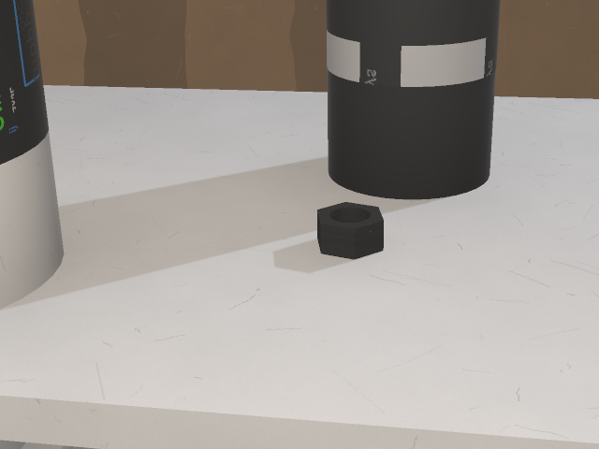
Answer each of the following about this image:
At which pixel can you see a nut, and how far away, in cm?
[350, 230], 29.0 cm

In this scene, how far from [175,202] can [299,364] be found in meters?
0.12

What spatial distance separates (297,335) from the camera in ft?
0.82

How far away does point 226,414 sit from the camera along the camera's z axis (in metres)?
0.22

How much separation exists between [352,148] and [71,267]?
0.11m

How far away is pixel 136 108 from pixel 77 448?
156mm

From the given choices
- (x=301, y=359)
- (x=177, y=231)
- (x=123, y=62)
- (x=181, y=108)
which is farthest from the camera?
(x=123, y=62)

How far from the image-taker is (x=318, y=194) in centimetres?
34.5

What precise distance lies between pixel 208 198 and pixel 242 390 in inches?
4.96

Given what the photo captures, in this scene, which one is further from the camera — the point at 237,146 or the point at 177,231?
the point at 237,146

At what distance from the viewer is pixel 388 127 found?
330 mm

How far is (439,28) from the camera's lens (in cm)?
31.6

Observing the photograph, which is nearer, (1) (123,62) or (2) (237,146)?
(2) (237,146)

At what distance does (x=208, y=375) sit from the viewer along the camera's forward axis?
23.4 cm

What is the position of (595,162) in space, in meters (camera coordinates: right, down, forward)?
(0.112, -0.024, 0.370)

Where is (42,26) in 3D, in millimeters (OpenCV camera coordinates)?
(-197, -152, 749)

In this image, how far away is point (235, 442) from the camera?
22.2cm

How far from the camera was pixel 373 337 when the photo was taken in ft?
0.82
